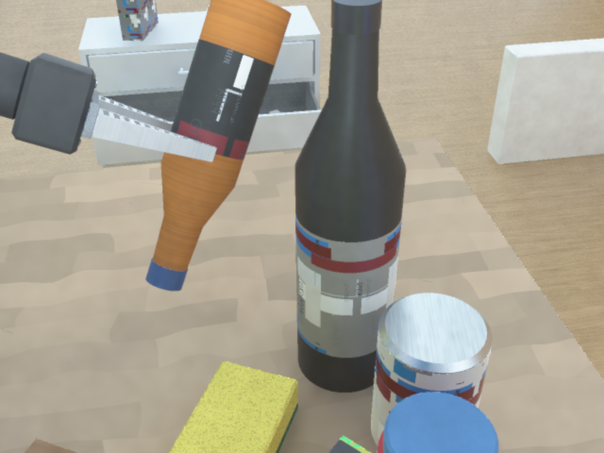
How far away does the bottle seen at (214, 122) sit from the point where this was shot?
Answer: I'd say 19.6 inches.
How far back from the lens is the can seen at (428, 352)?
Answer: Depth: 17.0 inches.
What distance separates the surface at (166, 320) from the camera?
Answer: Close to 24.2 inches.
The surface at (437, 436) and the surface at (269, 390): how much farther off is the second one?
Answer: Looks like 4.9 inches.
